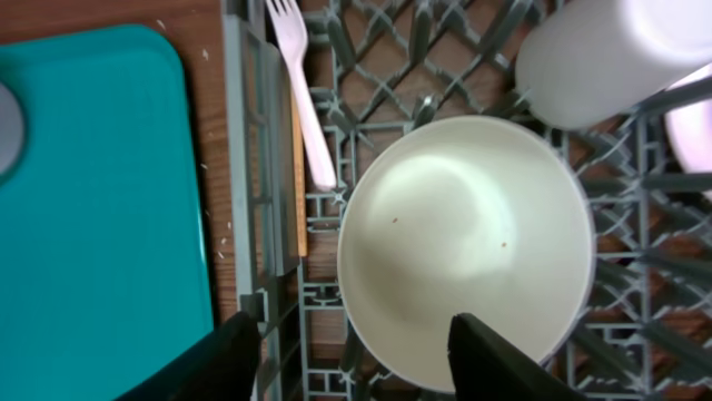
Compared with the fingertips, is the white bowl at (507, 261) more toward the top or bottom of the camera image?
The white bowl at (507, 261) is closer to the top edge than the fingertips.
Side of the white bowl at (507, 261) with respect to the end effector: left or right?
I'd say right.
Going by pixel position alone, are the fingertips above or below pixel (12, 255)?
The fingertips appear below pixel (12, 255) in the picture.
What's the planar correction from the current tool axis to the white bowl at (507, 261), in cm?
Go 8.5 cm right and 4.2 cm down.
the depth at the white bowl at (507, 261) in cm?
It's 19.8 cm away.
